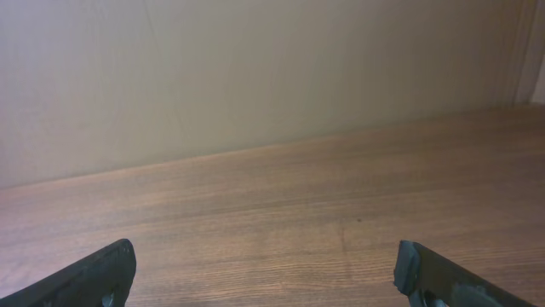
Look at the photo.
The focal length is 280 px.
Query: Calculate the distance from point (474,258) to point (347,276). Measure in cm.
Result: I'd say 13.0 centimetres.
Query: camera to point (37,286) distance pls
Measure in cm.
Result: The camera is 6.1 centimetres from point (37,286).
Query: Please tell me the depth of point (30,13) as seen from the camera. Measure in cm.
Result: 52.6 centimetres or so.
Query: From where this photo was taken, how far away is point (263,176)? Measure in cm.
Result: About 51.1 centimetres from the camera.
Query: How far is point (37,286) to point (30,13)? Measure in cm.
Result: Somewhere around 68.6 centimetres.
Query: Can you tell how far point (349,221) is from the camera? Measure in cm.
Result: Around 36.3 centimetres.
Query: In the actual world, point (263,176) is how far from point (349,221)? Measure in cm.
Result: Straight line: 19.4 centimetres.
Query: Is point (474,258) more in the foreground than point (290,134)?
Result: yes
